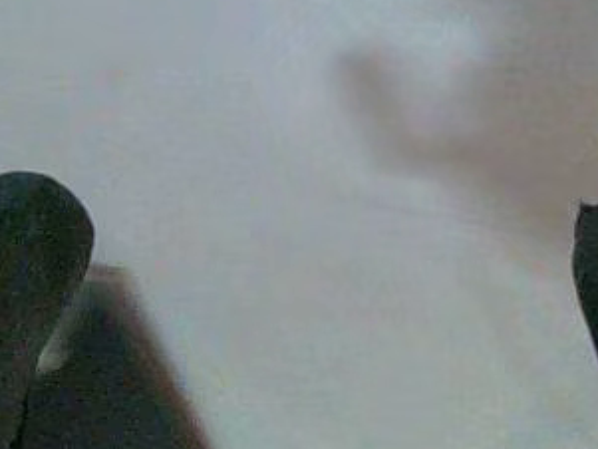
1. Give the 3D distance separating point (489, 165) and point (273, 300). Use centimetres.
roughly 17.8 cm
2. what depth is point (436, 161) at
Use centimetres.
It's about 37.3 cm away.
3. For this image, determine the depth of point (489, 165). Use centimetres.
Approximately 36.4 cm.
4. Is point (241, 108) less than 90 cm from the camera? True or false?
true
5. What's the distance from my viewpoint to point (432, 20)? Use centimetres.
Point (432, 20) sits about 32.6 cm away.
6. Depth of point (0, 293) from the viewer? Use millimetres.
About 78 mm.
